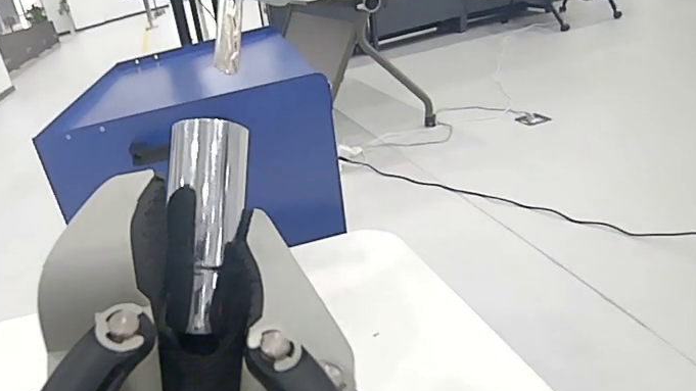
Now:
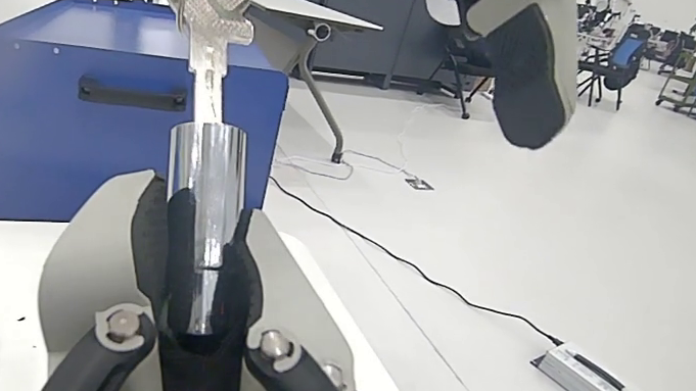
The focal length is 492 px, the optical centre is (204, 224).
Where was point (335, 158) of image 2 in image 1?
[429, 122]
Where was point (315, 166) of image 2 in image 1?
[410, 138]
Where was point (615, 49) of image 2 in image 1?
out of view
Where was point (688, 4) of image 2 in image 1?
out of view
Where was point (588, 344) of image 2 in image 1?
out of view
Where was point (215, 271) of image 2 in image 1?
moved
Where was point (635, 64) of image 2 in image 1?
out of view
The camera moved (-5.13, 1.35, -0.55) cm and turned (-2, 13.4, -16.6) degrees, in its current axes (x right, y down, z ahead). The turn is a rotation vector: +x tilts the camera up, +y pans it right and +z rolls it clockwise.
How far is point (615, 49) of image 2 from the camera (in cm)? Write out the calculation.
Same point in image 1: out of view, so can't triangulate
Depth by eye: about 513.6 cm
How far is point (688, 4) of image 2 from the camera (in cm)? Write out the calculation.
Same point in image 1: out of view, so can't triangulate
Depth by eye: about 517.3 cm
